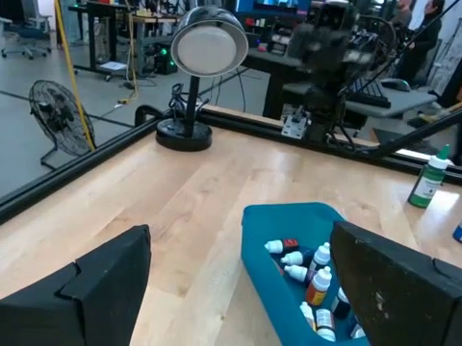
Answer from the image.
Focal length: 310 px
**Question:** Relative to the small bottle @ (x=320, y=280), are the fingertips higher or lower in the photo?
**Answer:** Higher.

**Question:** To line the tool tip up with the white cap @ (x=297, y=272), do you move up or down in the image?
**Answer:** down

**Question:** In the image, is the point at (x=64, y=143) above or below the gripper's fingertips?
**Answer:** Above.

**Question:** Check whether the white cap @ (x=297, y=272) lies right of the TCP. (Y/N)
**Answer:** Y.

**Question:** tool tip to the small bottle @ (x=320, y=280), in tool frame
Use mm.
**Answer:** right 108; down 163; forward 178

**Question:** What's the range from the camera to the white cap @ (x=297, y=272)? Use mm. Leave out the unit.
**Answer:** 368

